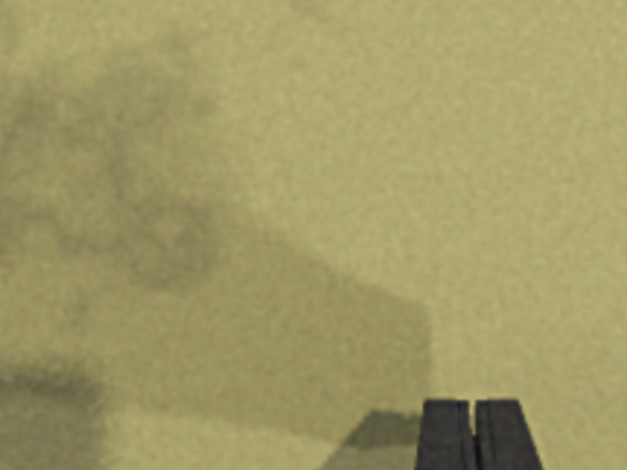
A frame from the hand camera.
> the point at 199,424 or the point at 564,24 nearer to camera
the point at 564,24
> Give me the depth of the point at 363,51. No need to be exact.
about 11 cm
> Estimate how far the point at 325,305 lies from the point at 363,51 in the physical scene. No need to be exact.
about 4 cm
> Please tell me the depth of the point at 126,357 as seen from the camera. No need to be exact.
about 13 cm
